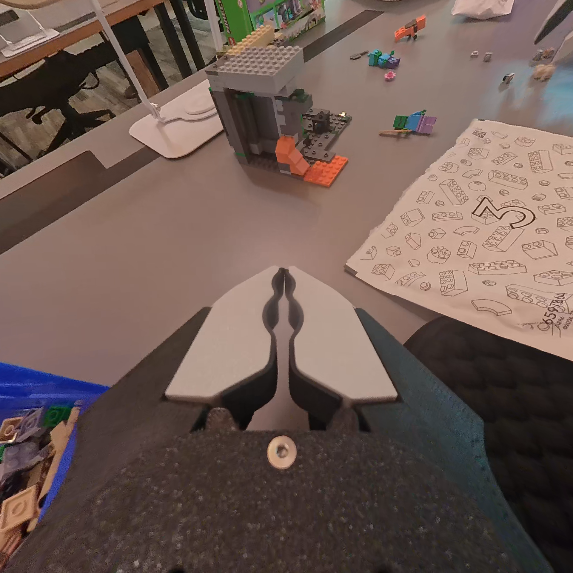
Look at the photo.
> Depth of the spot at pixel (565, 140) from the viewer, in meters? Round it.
0.22
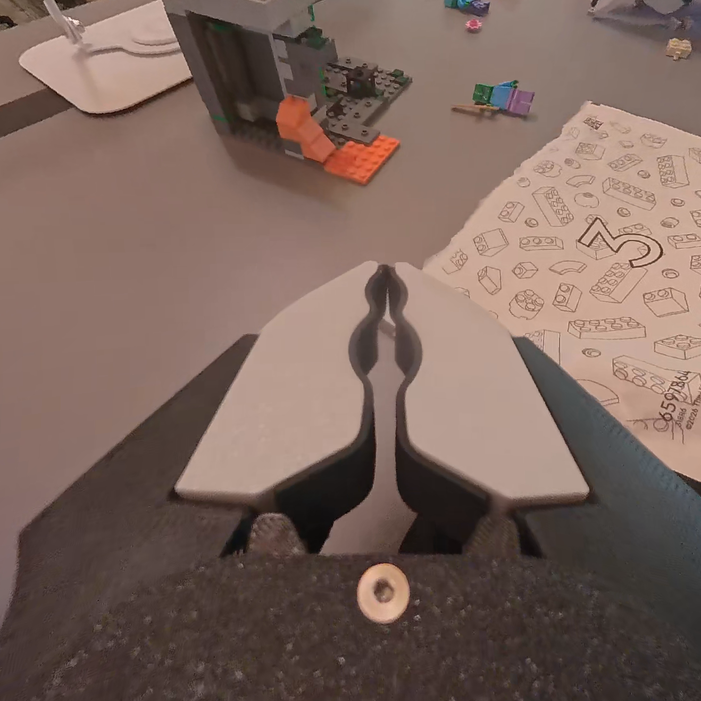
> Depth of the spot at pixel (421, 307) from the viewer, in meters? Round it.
0.10
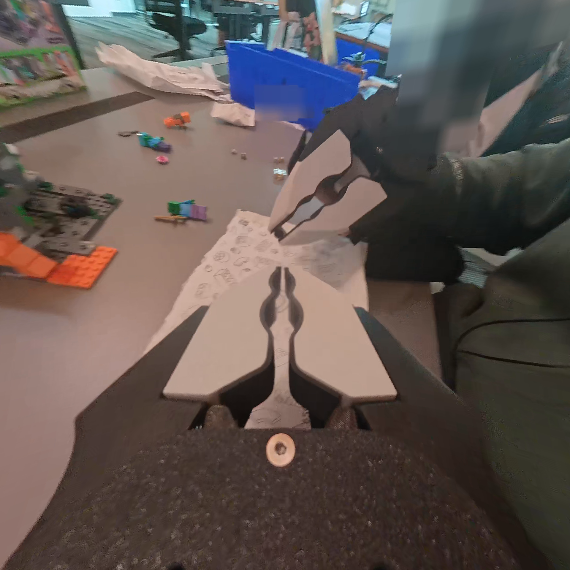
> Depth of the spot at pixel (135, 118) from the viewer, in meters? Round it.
0.43
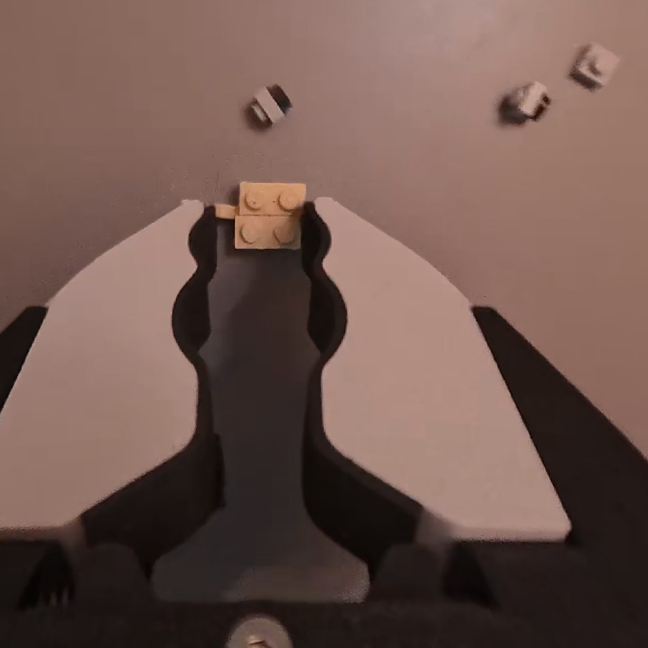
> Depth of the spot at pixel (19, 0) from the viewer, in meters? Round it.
0.12
